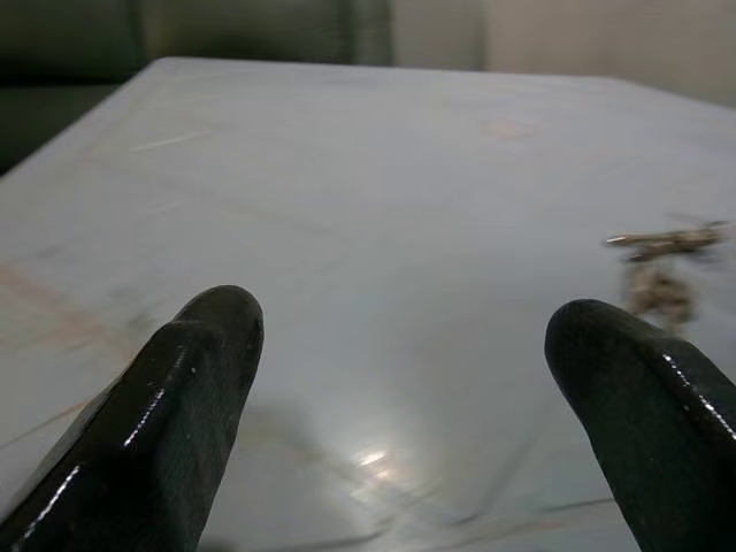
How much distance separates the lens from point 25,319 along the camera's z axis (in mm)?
173

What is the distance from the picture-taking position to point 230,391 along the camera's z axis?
8.3cm

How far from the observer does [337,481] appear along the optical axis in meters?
0.124

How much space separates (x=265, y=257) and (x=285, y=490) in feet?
0.407

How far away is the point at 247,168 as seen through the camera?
32.7 centimetres

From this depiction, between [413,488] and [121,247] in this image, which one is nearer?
[413,488]

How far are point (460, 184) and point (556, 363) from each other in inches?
9.26

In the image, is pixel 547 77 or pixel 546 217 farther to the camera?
pixel 547 77

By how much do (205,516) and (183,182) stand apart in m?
0.260

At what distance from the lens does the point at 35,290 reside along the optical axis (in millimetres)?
189

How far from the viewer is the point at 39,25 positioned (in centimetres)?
99.6

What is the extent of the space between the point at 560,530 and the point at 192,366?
0.335 ft

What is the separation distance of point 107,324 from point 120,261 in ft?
0.156

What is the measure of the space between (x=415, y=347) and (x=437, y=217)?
11.8 cm

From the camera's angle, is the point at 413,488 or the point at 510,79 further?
the point at 510,79

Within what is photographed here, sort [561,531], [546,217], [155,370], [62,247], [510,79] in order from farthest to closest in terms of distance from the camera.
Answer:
[510,79] → [546,217] → [62,247] → [561,531] → [155,370]

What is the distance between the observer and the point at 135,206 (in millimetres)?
262

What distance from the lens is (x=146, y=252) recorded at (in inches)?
8.64

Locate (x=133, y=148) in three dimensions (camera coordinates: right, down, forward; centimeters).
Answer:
(-18.0, -9.8, 35.3)

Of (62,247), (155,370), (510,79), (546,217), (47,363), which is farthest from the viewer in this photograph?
(510,79)

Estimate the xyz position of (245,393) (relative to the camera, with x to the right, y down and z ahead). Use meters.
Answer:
(-0.025, 0.023, 0.094)

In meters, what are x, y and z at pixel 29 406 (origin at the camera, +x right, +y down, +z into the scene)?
(-0.103, 0.039, 0.139)

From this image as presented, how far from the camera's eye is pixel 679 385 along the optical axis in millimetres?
66
